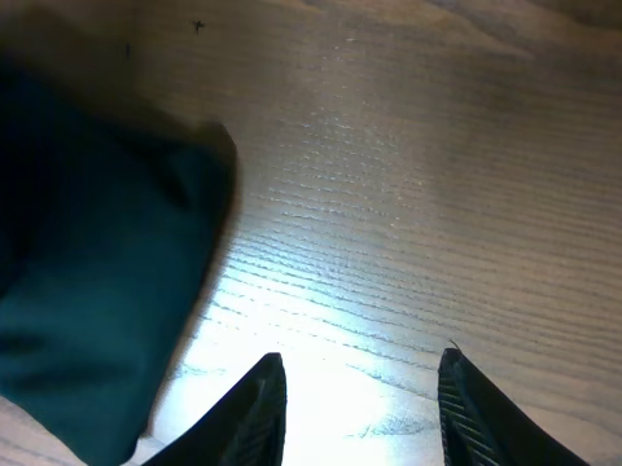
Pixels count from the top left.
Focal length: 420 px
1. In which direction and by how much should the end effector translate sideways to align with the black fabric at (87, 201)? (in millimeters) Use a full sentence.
The sideways correction needed to align the end effector with the black fabric at (87, 201) is 133 mm left.
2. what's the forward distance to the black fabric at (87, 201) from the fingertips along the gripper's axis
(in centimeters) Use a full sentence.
Measured along the approach axis, the fingertips are short of the black fabric at (87, 201) by 11.9 cm.
